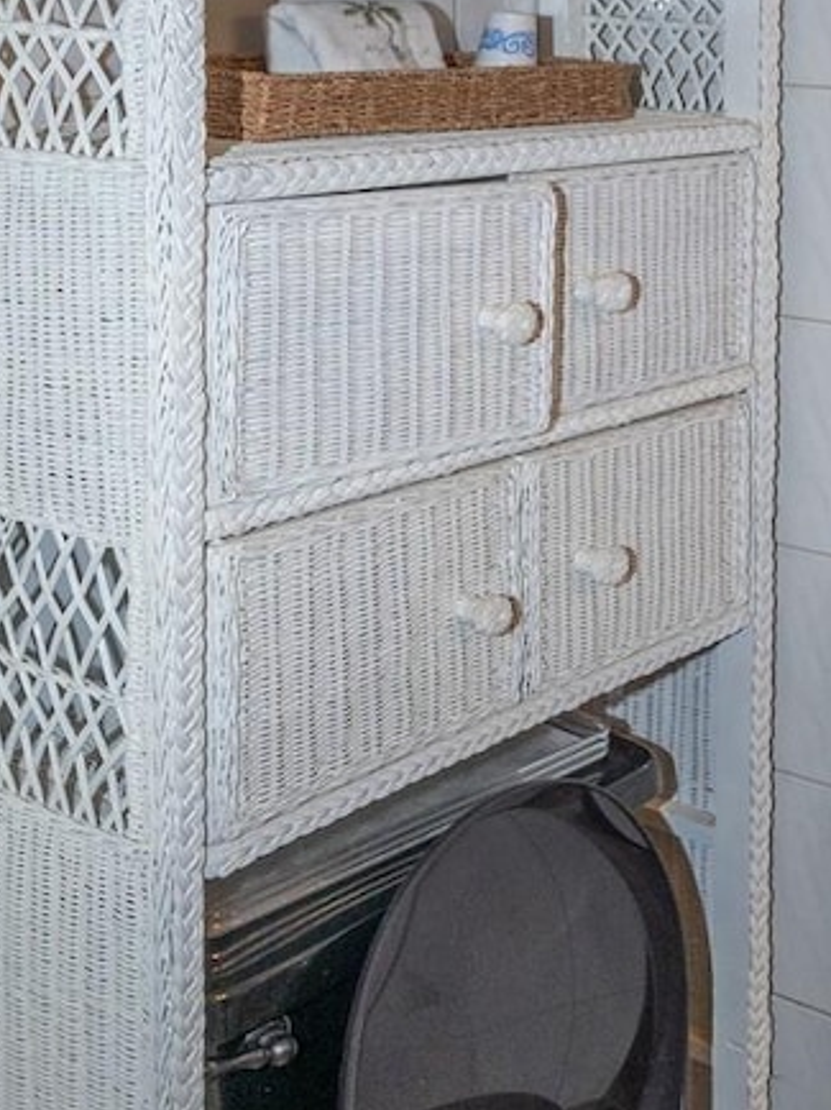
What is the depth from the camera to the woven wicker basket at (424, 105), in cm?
153.8
